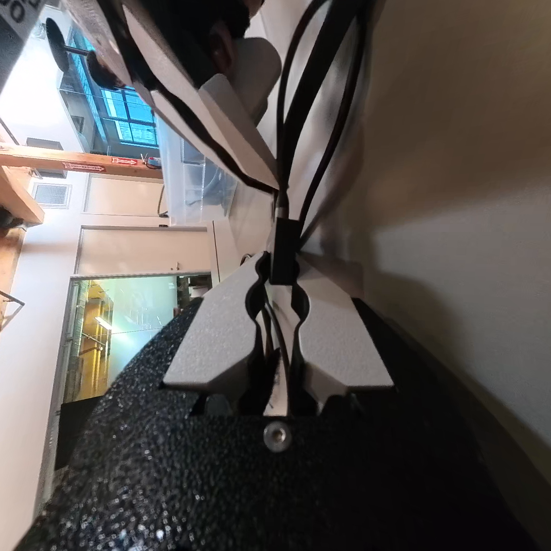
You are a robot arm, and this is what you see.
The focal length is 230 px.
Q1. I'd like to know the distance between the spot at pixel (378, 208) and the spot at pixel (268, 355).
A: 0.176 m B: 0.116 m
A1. A

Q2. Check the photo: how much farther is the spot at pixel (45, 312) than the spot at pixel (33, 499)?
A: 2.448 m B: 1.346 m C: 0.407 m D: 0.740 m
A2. D

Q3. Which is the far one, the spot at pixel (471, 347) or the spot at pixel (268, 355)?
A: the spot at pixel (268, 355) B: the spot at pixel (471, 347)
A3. A

